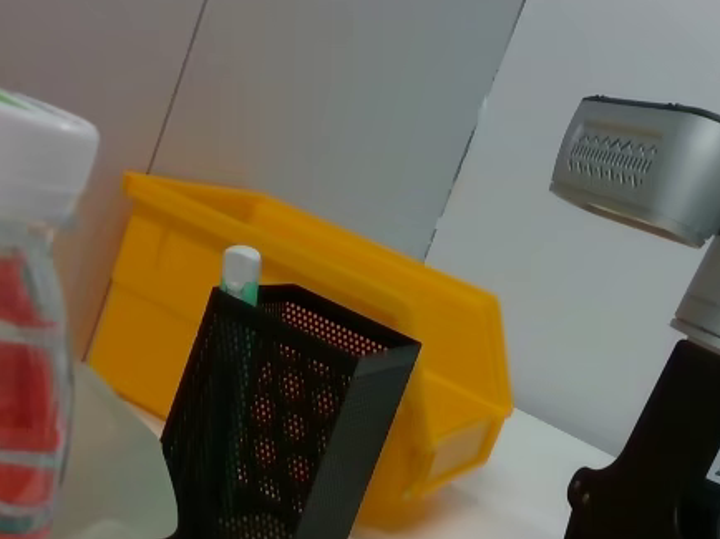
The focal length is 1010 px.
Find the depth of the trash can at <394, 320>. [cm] 48.2 centimetres
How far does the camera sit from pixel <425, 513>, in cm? 55.8 centimetres
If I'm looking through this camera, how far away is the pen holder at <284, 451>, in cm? 40.2 centimetres
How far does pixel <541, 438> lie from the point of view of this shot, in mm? 796 millimetres
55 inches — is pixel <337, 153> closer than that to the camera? yes
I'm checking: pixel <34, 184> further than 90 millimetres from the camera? yes
